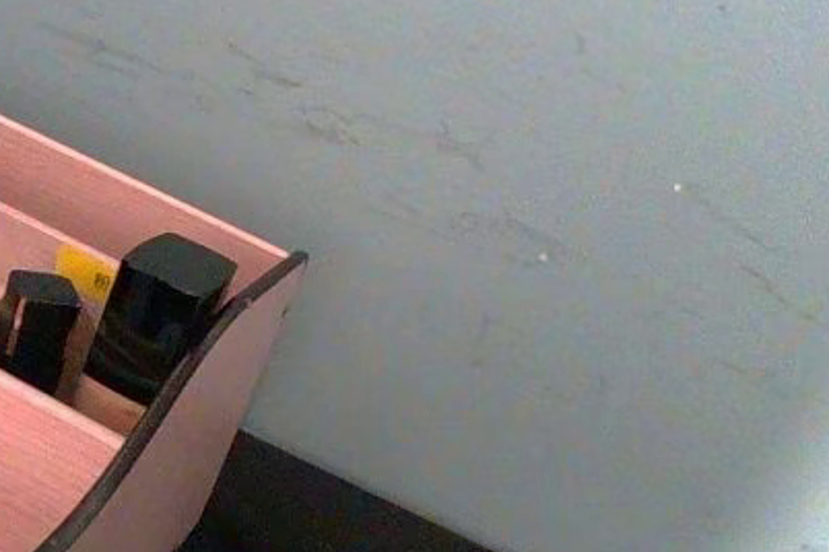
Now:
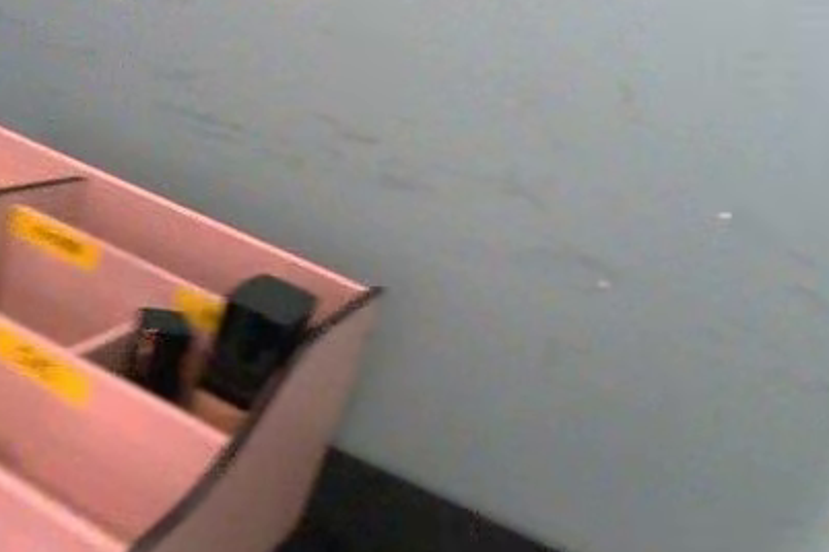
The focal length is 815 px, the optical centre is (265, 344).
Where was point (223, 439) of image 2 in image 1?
[116, 437]
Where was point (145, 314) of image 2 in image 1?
[19, 278]
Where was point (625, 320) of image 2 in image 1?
[564, 297]
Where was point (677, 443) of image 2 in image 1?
[609, 431]
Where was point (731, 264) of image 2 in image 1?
[679, 240]
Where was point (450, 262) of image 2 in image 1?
[376, 227]
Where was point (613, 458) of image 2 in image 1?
[541, 446]
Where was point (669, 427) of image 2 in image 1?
[601, 414]
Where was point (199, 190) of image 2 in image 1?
[88, 131]
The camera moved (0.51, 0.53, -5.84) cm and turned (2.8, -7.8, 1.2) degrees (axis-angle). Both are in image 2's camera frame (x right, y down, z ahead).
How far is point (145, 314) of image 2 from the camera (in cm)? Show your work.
In image 1: (19, 278)
Lens distortion: small
With the camera's turn undone = (19, 278) rotated by (-2.8, 7.8, -1.2) degrees = (136, 323)
Shift in x = 136 - 145 = -9 px, too small to triangulate
Estimated depth: about 31.6 cm
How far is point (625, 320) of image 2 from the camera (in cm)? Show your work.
In image 1: (564, 297)
Lens distortion: small
With the camera's turn undone = (564, 297) rotated by (-2.8, 7.8, -1.2) degrees = (696, 327)
Shift in x = 696 - 625 = 71 px
Pixels from centre = 696 - 265 = 431 px
Depth = (focal length * move right - pixels from centre * move ahead) / shift = (815 * 0.51 - 431 * (-5.84)) / 71 = (415.65 - (-2517.04)) / 71 = 2932.69 / 71 = 41.3 cm
